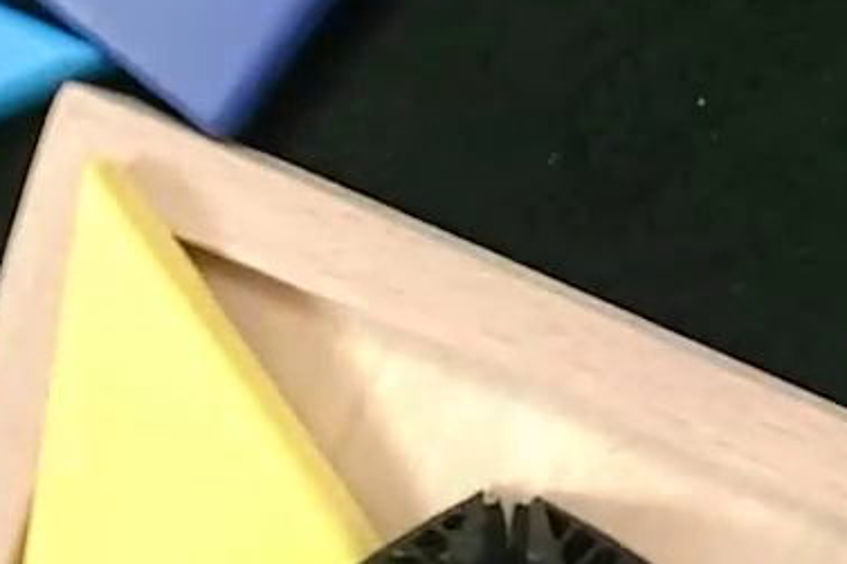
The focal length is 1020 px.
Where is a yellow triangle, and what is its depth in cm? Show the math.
Location: (160, 475)
Opposite edges: (32, 500), (369, 552)
Apparent size = √((369 - 32)² + (552 - 500)²) = 341 px
Real size ≈ 3.8 cm
Depth = focal length · real size / apparent size = 1020 · 3.8 / 341 = 11.4 cm
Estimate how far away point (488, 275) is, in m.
0.116
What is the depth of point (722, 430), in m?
0.122
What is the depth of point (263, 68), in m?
0.107
